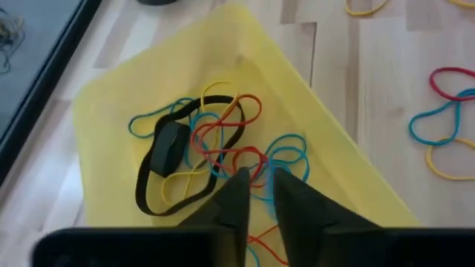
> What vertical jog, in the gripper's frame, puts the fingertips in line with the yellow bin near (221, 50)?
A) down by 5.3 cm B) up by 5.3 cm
B
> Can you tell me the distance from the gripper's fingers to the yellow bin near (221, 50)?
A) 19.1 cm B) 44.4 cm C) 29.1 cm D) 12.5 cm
A
